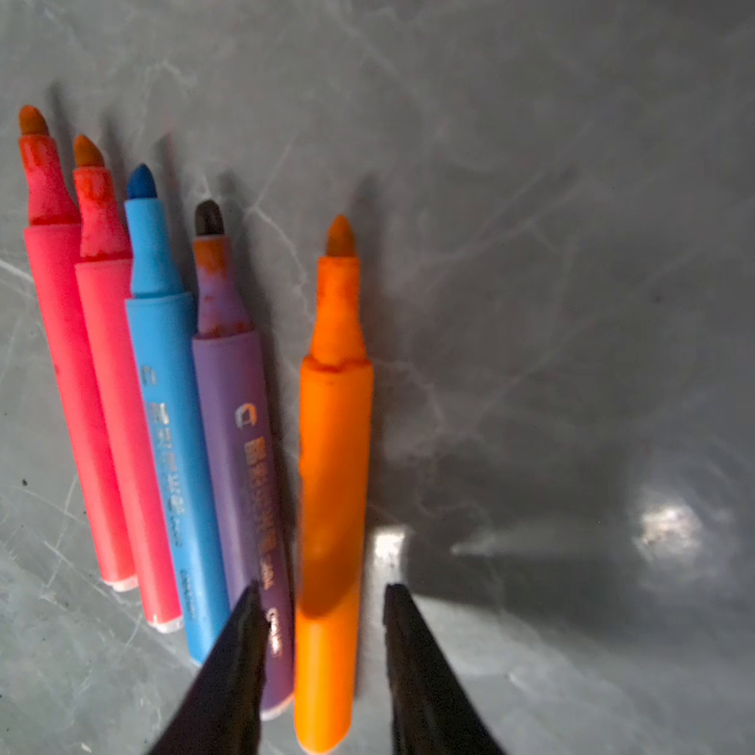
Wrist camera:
Query: How far would the fingers have to move in a straight line to touch the orange highlighter seen at <337, 368> in inches?
Result: ~2.0 inches
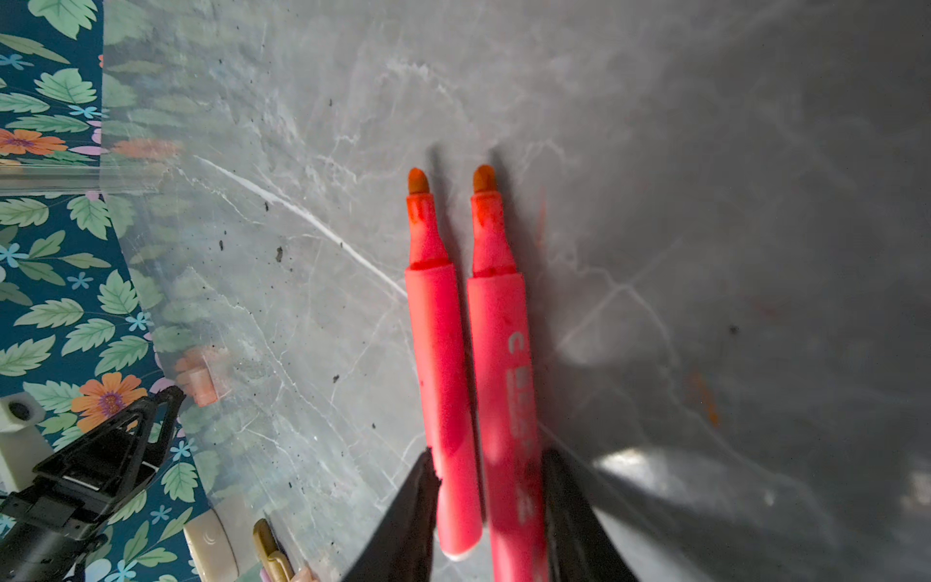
Query: How far would the fingers have to move in a straight line to touch the red marker seen at <496, 285> in inches?
Result: ~2.0 inches
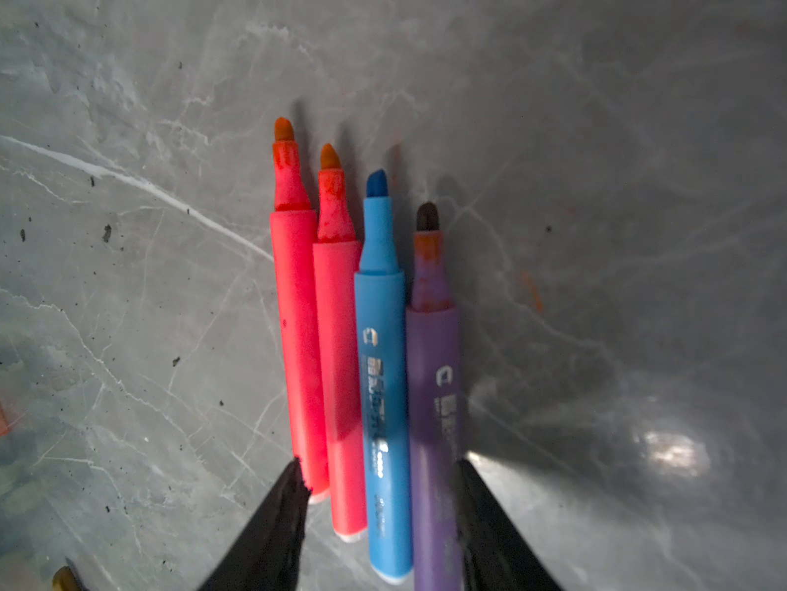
Query: How far would the fingers have to move in a straight line to touch the purple pen seen at <434, 389> in inches?
Result: ~1.2 inches
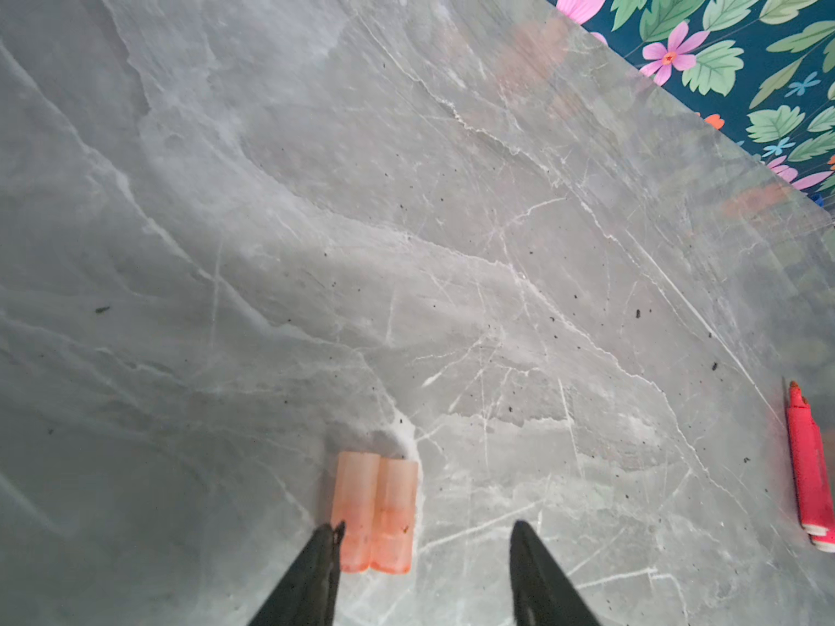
Query: How far would the fingers have to move in a straight line to touch the pale pink pen cap seen at <398, 477> in inches?
Result: ~1.8 inches
